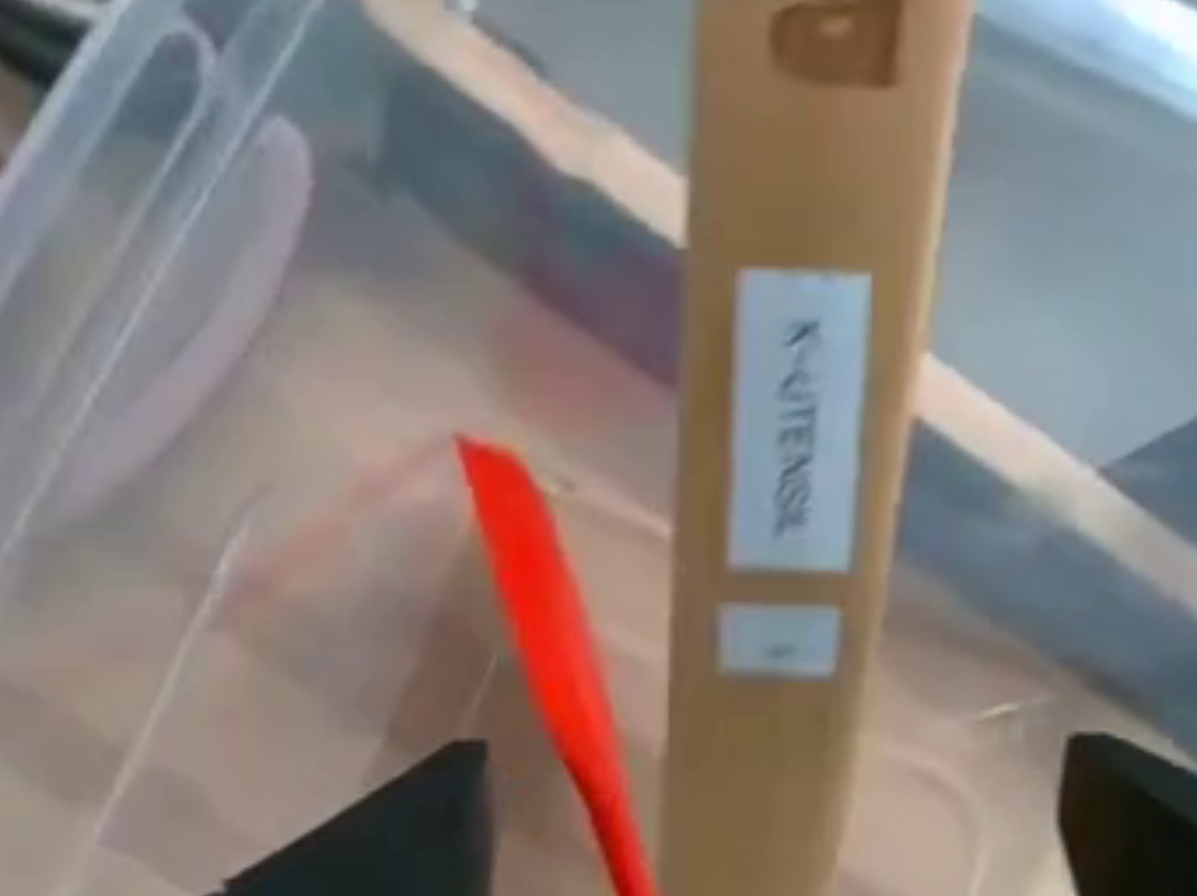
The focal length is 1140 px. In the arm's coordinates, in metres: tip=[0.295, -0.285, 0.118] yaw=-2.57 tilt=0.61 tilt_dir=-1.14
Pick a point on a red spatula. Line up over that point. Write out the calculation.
Red spatula: at (568, 705)
Going straight down, the gripper lands at: (797, 779)
Gap right in the picture ≈ -0.023 m
Gap up in the picture ≈ 0.021 m
Picture right, in the arm's axes = (cos(yaw), sin(yaw)) = (cos(-2.57), sin(-2.57)) = (-0.841, -0.541)
Picture up, in the arm's axes = (-sin(yaw), cos(yaw)) = (0.541, -0.841)
Move = gap right × picture right + gap up × picture up = -0.023 × (-0.841, -0.541) + 0.021 × (0.541, -0.841) = (0.031, -0.005) m
Target = tip + move = (0.295, -0.285) + (0.031, -0.005) = (0.326, -0.290) m
Length of the move = √(0.031² + (-0.005)²) = 0.031 m
Lined up to begin with (within 0.02 m)? 0.031 ≥ 0.02, so no
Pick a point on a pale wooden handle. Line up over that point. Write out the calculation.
Pale wooden handle: at (782, 481)
Going straight down, the gripper lands at: (797, 779)
Gap right in the picture ≈ -0.004 m
Gap up in the picture ≈ 0.025 m
Picture right, in the arm's axes = (cos(yaw), sin(yaw)) = (cos(-2.57), sin(-2.57)) = (-0.841, -0.541)
Picture up, in the arm's axes = (-sin(yaw), cos(yaw)) = (0.541, -0.841)
Move = gap right × picture right + gap up × picture up = -0.004 × (-0.841, -0.541) + 0.025 × (0.541, -0.841) = (0.017, -0.019) m
Target = tip + move = (0.295, -0.285) + (0.017, -0.019) = (0.312, -0.304) m
Length of the move = √(0.017² + (-0.019)²) = 0.025 m
Lined up to begin with (within 0.02 m)? 0.025 ≥ 0.02, so no
